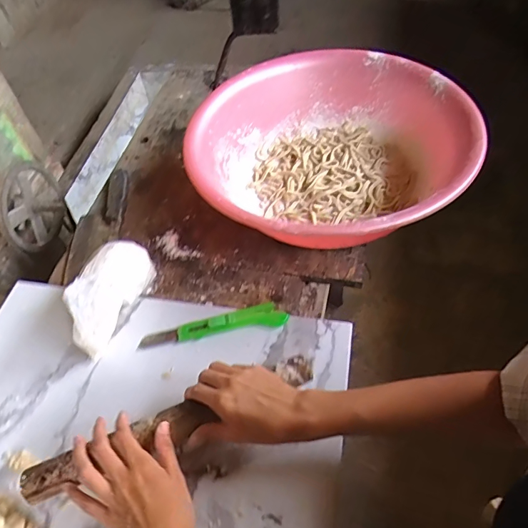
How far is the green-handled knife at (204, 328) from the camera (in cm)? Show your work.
Edge pixels: (141, 339), (289, 315)
Actual size across the line of sight ≈ 19.6 cm
Size in the image = √((289 - 141)² + (339 - 315)²) = 150 px
Focal length ≈ 420 px
Depth = focal length · actual size / size in the image = 420 · 19.6 / 150 = 54.9 cm
